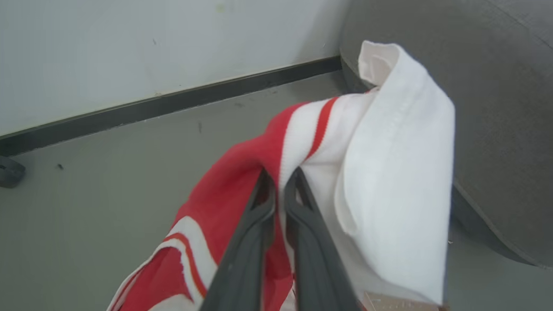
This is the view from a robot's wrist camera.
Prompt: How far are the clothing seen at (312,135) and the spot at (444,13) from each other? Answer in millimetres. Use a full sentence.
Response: The straight-line distance between the clothing seen at (312,135) and the spot at (444,13) is 369 millimetres.

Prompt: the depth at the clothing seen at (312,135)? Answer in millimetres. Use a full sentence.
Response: The camera is separated from the clothing seen at (312,135) by 102 millimetres.

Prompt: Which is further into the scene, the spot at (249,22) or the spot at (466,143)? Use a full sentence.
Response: Between the spot at (466,143) and the spot at (249,22), the one that lies farther from the camera is the spot at (249,22).

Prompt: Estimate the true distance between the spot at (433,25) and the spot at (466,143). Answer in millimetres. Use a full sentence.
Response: distance from the spot at (433,25) to the spot at (466,143) is roughly 175 millimetres

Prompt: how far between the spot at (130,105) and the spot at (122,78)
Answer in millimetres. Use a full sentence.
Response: Measured in 3D, the distance from the spot at (130,105) to the spot at (122,78) is 63 millimetres.

